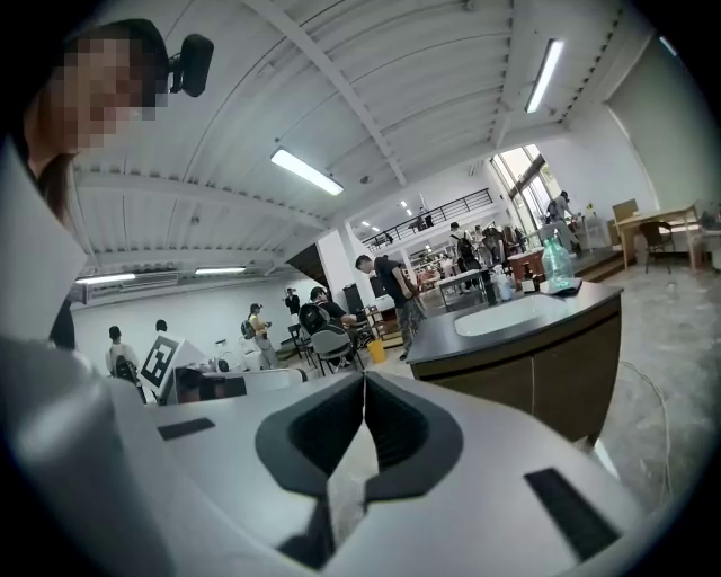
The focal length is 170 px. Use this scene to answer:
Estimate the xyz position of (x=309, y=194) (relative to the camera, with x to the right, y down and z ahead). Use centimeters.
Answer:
(-94.3, -159.7, 261.0)

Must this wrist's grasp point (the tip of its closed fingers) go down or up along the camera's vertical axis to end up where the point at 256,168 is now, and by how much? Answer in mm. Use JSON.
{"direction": "up", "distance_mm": 1527}

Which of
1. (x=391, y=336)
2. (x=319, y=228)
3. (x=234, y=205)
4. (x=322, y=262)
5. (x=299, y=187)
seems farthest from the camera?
(x=322, y=262)

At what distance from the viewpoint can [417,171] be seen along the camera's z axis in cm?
274.9

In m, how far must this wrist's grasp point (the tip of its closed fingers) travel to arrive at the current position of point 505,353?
0.54

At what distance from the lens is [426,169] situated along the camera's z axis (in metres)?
2.68

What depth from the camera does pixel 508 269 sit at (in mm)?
2811

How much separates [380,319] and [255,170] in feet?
10.53

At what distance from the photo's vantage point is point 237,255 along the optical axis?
10.826 feet

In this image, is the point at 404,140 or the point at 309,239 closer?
the point at 404,140

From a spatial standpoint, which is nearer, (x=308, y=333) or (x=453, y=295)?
(x=308, y=333)

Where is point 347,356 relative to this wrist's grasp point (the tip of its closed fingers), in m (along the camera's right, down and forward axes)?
(-0.263, 1.045, 2.481)

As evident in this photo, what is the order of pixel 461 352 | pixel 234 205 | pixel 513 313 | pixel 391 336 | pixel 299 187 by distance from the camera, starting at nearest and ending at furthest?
pixel 461 352
pixel 513 313
pixel 234 205
pixel 299 187
pixel 391 336

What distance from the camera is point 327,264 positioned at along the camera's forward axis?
4.14 metres

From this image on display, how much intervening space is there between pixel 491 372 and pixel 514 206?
7.40 meters

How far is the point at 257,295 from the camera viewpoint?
451.0cm

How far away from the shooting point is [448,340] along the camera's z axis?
56.9 centimetres

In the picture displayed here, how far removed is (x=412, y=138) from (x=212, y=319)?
5.59m

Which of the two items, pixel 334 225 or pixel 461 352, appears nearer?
pixel 461 352

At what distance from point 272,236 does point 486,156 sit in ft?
15.19

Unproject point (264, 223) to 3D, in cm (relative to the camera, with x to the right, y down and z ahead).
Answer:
(-192.6, -123.3, 287.2)

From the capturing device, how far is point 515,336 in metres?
0.39

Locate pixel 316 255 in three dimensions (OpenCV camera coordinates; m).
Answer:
(-1.357, -0.913, 4.604)

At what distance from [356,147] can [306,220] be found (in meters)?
1.71

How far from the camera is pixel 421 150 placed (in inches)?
89.30

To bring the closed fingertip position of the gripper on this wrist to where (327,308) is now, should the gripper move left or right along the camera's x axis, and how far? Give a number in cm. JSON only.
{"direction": "left", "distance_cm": 46.1}

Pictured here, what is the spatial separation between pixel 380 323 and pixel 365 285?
34.30 inches
